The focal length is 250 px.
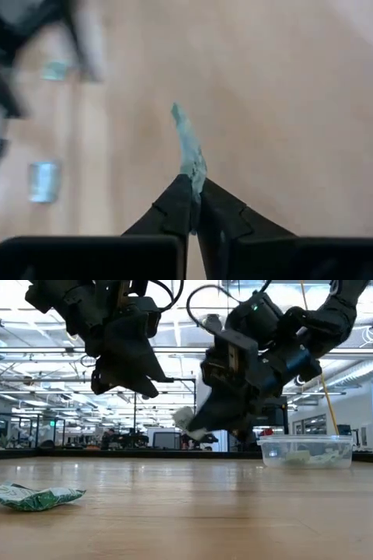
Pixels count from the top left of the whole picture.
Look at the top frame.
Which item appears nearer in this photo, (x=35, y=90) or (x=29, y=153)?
(x=29, y=153)

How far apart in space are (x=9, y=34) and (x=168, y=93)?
0.43 meters

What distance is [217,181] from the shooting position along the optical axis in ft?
0.54

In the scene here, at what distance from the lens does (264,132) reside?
6.33 inches

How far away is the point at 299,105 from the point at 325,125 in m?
0.02

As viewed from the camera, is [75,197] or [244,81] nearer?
[244,81]

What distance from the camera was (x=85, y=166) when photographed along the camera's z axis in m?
0.23

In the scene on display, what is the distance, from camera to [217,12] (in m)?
0.22

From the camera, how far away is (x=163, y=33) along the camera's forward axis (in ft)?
0.82

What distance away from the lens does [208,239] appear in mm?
81

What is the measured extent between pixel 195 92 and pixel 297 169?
0.313 ft

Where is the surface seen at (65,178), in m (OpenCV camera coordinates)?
(-0.122, 0.039, 0.244)

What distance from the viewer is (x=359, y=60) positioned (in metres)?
0.15

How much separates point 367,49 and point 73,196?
0.804 feet

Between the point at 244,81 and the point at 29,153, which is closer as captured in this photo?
the point at 244,81

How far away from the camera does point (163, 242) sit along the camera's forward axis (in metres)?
0.04

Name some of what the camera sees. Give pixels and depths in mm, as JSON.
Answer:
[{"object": "sachet", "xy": [194, 179], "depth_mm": 101}]

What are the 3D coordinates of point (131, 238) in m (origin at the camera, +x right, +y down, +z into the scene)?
(-0.008, 0.014, 0.035)
